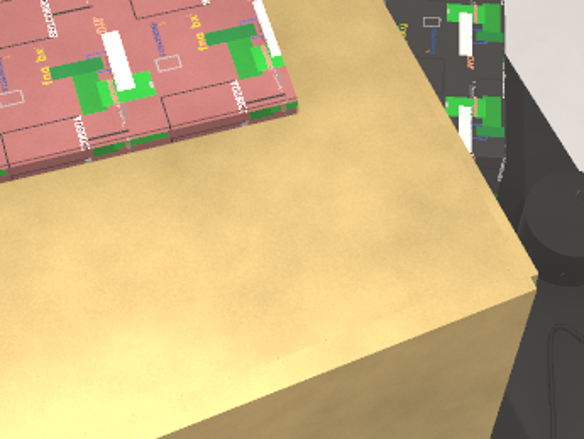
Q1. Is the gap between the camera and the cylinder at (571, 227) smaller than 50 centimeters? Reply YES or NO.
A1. NO

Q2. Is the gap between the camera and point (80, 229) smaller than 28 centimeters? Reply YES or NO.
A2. NO

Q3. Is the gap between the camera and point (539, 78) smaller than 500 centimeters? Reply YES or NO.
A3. YES

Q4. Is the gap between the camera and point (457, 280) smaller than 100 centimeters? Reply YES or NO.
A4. YES

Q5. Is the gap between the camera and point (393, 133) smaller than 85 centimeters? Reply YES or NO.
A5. YES

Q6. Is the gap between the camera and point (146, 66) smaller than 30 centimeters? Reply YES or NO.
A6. NO

